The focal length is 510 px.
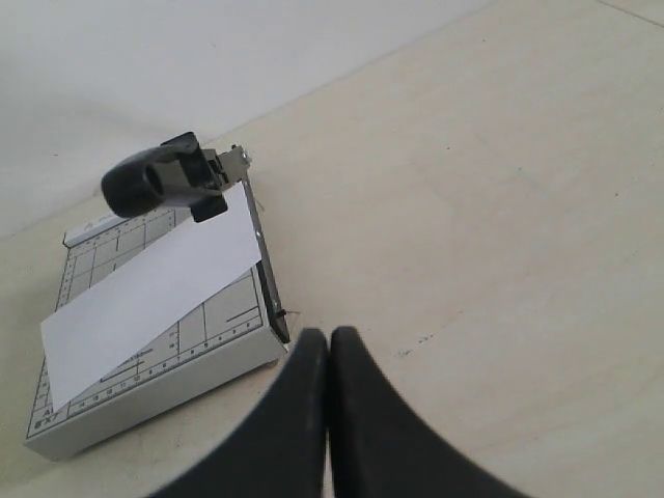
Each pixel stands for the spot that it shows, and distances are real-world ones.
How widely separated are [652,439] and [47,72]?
0.592m

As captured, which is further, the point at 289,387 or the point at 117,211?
the point at 117,211

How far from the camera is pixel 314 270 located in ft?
1.295

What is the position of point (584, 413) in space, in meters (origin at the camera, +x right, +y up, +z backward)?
(0.125, -0.092, -0.254)

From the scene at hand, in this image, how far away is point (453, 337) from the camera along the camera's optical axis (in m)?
0.310

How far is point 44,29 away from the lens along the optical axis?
51.0 cm

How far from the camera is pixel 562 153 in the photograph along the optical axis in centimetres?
38.5

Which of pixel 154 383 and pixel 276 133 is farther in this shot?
pixel 276 133

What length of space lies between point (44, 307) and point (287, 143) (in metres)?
0.289

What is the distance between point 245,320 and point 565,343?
191mm

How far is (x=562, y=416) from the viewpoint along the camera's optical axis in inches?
10.14

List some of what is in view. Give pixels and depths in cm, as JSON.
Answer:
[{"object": "paper", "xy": [144, 296], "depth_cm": 39.0}]

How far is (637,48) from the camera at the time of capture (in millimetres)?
443

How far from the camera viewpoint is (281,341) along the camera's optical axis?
0.337 metres

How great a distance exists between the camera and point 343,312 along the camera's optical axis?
35.5 centimetres

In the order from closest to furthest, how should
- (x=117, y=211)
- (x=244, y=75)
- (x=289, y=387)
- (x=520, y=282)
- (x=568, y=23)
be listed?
(x=289, y=387) → (x=117, y=211) → (x=520, y=282) → (x=568, y=23) → (x=244, y=75)

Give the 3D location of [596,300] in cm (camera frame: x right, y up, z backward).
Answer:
(15.1, -4.1, -29.4)

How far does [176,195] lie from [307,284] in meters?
0.189
